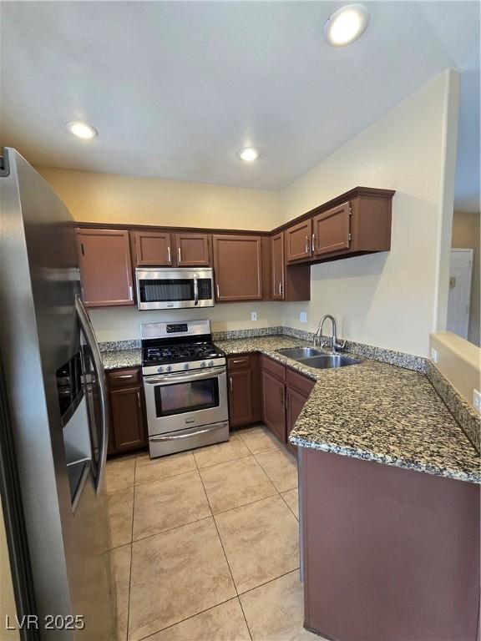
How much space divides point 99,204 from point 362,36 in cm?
255

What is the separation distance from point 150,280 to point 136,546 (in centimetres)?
209

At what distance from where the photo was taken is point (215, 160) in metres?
2.58

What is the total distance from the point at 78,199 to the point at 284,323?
2.72m

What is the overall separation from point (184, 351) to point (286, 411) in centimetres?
118

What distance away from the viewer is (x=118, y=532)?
1.73 metres

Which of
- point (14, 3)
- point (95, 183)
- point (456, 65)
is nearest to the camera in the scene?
point (14, 3)

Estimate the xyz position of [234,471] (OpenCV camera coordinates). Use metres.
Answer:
(-0.05, 1.30, 2.27)

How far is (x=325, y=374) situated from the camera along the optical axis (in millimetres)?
1852

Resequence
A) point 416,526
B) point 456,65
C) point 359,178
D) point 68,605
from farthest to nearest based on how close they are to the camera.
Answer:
point 359,178, point 456,65, point 416,526, point 68,605

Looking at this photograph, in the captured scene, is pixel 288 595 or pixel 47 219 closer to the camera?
pixel 47 219

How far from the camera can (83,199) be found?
270cm

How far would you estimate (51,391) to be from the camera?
0.66m

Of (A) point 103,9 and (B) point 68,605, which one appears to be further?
(A) point 103,9

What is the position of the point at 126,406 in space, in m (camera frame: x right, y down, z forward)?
(-1.07, 0.80, 2.46)

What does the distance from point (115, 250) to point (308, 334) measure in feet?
7.26

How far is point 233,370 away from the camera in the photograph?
2771mm

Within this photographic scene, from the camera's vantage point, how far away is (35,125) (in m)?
1.92

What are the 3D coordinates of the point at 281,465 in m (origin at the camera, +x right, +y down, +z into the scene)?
(0.37, 1.28, 2.32)

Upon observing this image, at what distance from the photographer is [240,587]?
1.38 metres

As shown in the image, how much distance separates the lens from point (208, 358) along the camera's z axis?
2617mm

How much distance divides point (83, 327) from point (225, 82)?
166 cm

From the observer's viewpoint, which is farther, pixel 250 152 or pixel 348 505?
pixel 250 152
